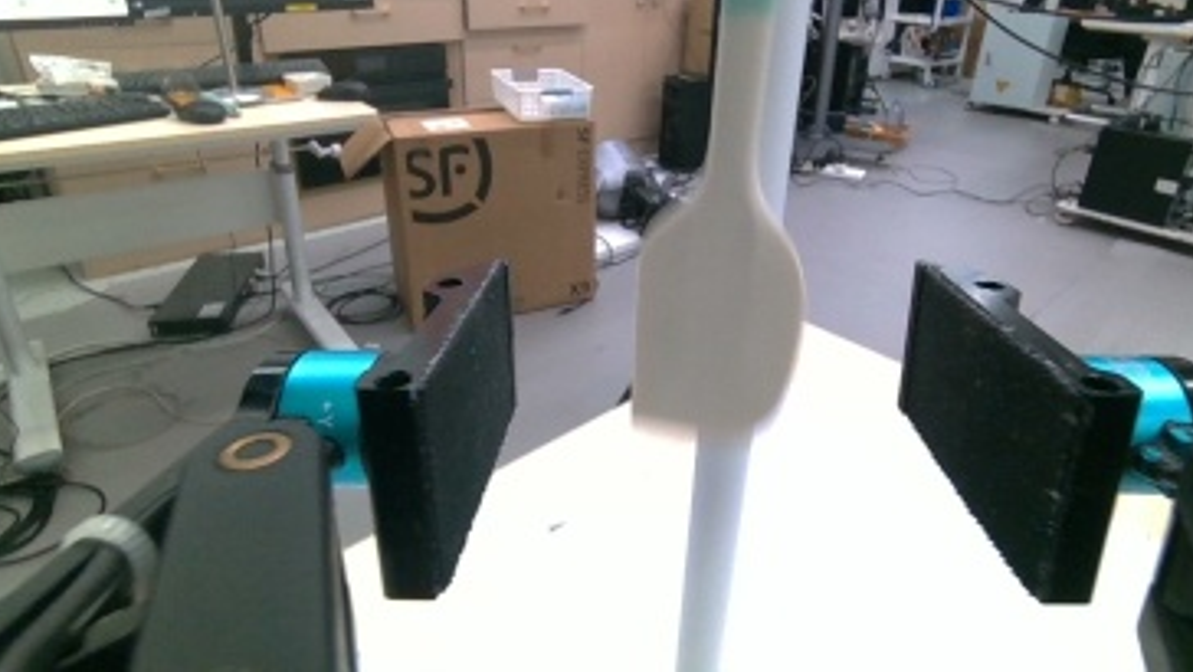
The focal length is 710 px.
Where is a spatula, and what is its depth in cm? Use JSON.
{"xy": [722, 299], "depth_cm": 16.5}
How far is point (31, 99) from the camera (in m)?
1.30
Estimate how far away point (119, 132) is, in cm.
119.1
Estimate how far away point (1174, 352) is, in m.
1.87
